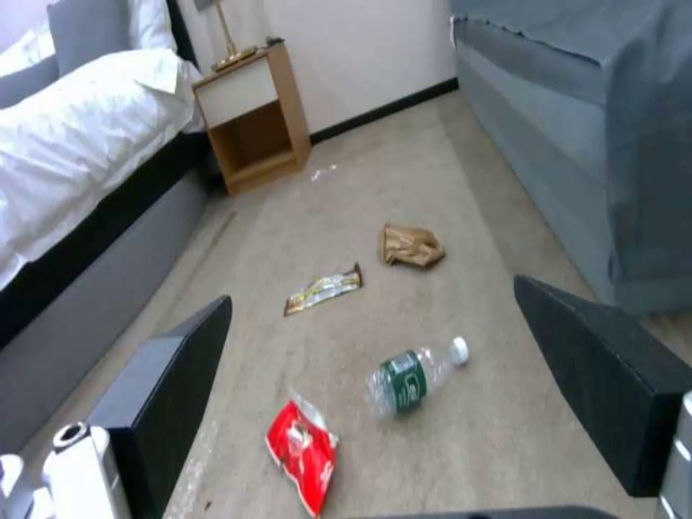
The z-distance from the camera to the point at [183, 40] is 180.5 centimeters.
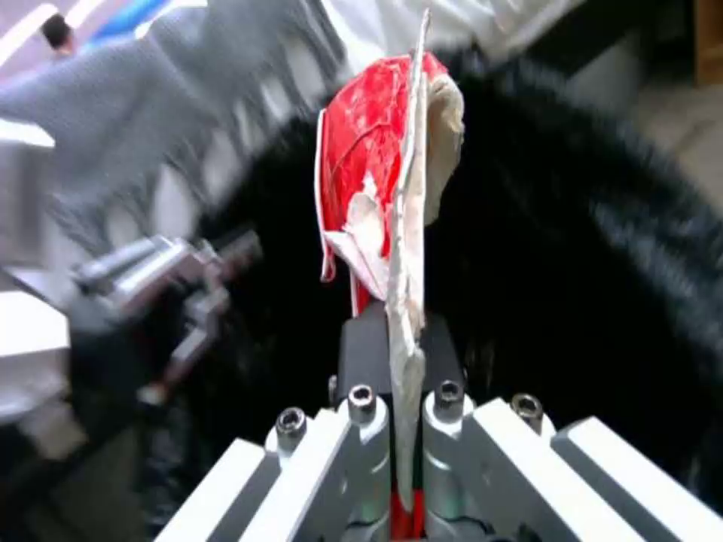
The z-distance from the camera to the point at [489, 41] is 68.6 centimeters.
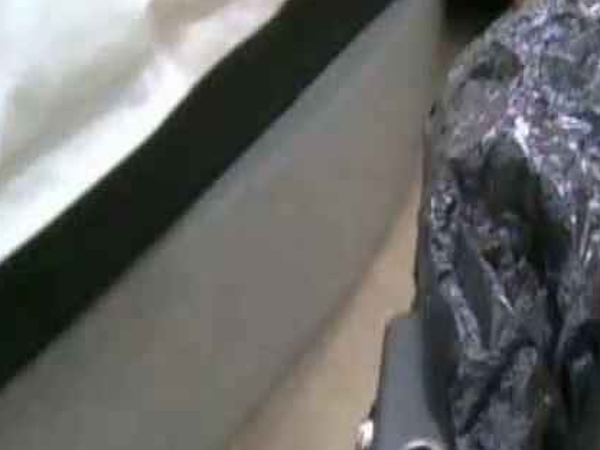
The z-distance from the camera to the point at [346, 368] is 73.9 centimeters.
